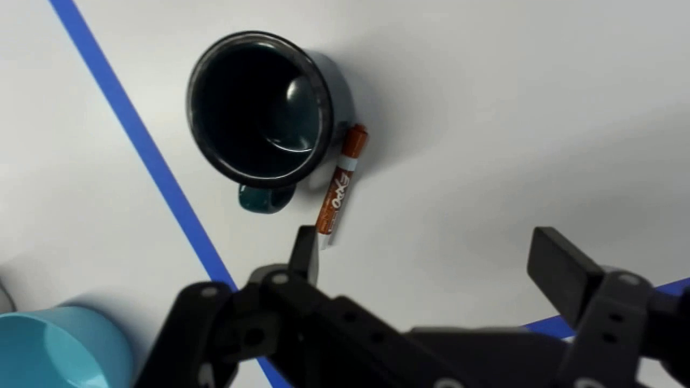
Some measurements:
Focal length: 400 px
How far away from the viewer does the point at [111, 324] sit, in mm? Number only. 449
What's the 3D distance the point at [421, 108] to the point at [469, 170], in mm? Number only. 67
How far is the point at [422, 95] from where the picture was taken, in mm? Number only. 330
Tell me how far into the scene the point at [13, 22] sits, measured from the camera. Report lengths in mm. Number only. 382
